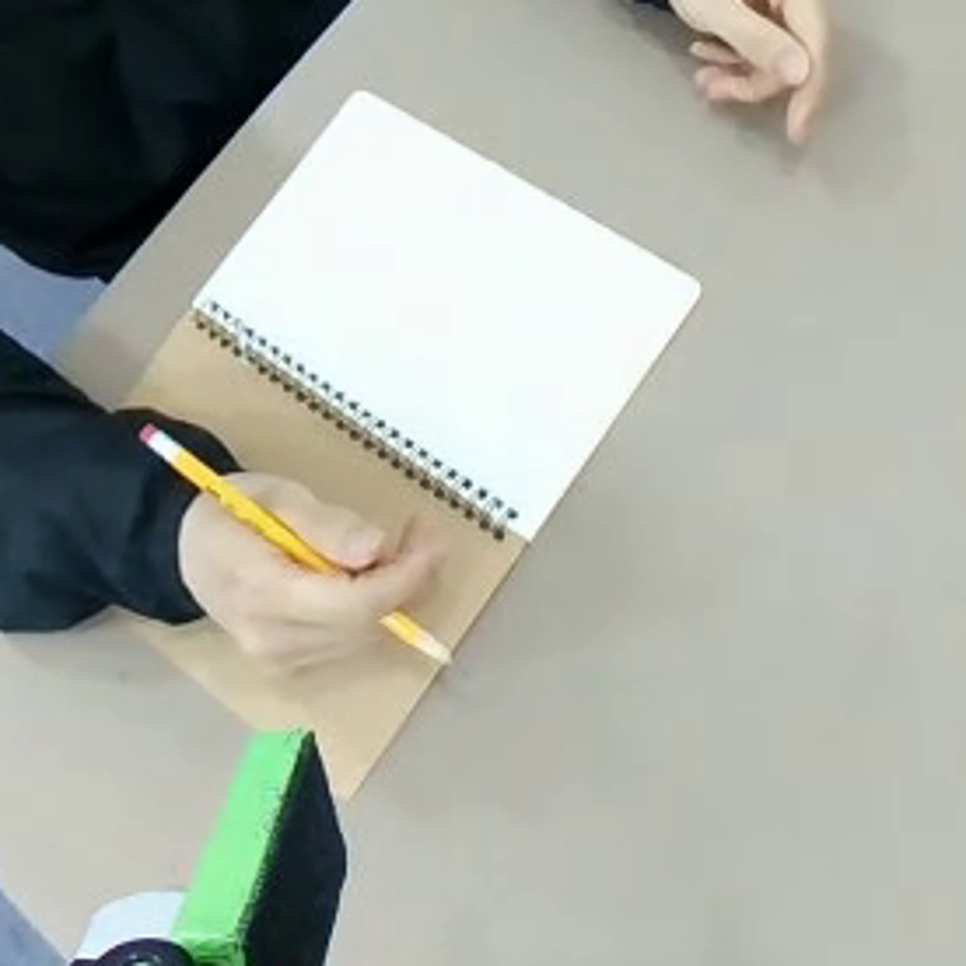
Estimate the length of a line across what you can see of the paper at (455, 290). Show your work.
Actual span ~ 13.2 cm
Endpoints: (367, 414), (529, 186)
Span in pixels = sqrt((529 - 367)**2 + (414 - 186)**2) = 280 px
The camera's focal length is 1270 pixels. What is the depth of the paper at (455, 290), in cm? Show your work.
Depth = focal length * actual span / span in pixels = 1270 * 13.2 / 280 = 59.9 cm
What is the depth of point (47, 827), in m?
0.546
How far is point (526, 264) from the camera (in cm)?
58.9
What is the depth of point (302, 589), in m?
0.486
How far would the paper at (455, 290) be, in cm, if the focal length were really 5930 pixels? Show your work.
Depth = focal length * actual span / span in pixels = 5930 * 13.2 / 280 = 279.6 cm
